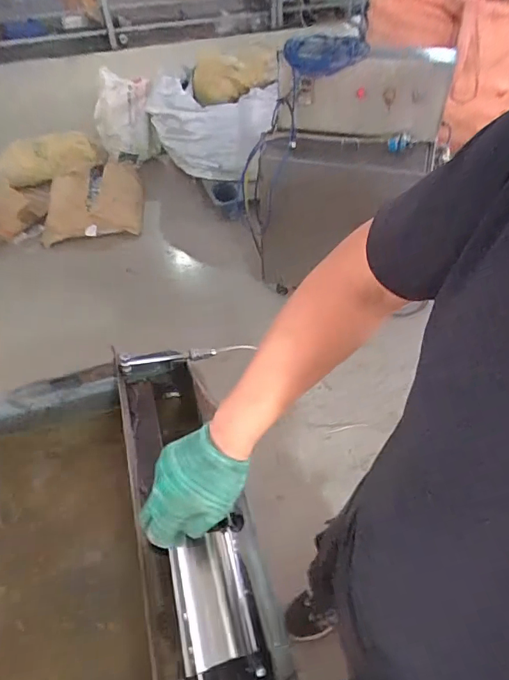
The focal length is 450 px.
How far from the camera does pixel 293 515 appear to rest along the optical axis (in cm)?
153.3

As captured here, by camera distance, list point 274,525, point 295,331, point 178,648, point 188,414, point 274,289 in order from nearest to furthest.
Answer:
point 295,331 → point 178,648 → point 188,414 → point 274,525 → point 274,289

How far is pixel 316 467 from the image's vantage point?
5.258 feet

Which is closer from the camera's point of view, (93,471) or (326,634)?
(93,471)

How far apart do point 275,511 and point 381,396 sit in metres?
0.576

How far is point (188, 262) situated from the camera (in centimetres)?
256.3

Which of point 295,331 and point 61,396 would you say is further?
point 61,396

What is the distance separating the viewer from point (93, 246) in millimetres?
2729

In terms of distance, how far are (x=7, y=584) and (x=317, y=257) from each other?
1.800 meters

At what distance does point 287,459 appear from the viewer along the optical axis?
5.243 ft

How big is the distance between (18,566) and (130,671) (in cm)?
26.3

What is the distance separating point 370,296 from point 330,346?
0.066 m

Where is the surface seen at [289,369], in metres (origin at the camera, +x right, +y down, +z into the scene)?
(0.037, 0.031, 0.472)

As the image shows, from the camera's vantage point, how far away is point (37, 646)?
716mm

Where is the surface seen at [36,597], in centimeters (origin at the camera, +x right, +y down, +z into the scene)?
(-37.1, 43.6, 76.4)

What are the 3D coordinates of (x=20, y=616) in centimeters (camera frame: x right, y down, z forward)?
(-38.6, 45.5, 74.2)

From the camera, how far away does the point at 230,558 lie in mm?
547

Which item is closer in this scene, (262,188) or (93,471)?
(93,471)

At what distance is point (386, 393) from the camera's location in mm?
1701

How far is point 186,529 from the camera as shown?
477 mm

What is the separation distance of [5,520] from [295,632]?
831 mm

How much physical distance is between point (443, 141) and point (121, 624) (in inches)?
73.00

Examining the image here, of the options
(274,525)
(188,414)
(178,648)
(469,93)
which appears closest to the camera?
(178,648)
